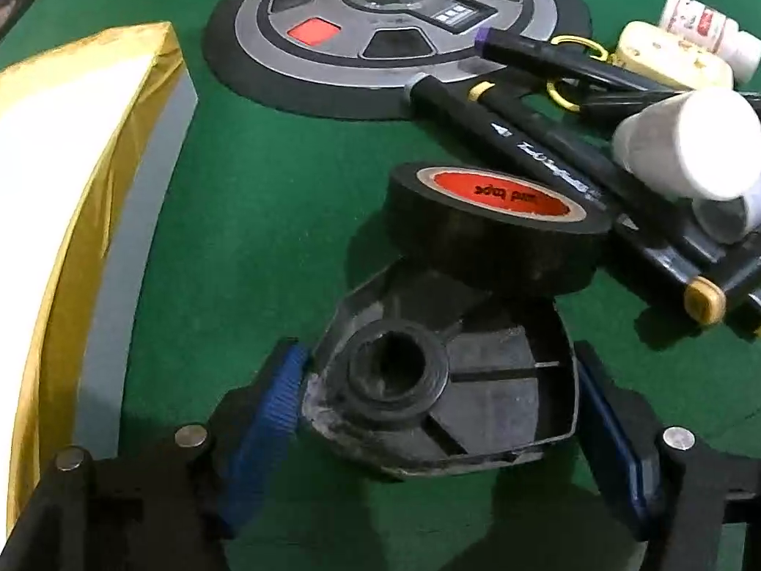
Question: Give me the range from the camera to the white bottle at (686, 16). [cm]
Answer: 20.5 cm

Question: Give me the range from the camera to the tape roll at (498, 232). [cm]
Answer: 9.7 cm

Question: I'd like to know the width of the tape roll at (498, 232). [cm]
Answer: 5.4 cm

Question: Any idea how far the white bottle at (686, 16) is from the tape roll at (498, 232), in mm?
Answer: 207 mm

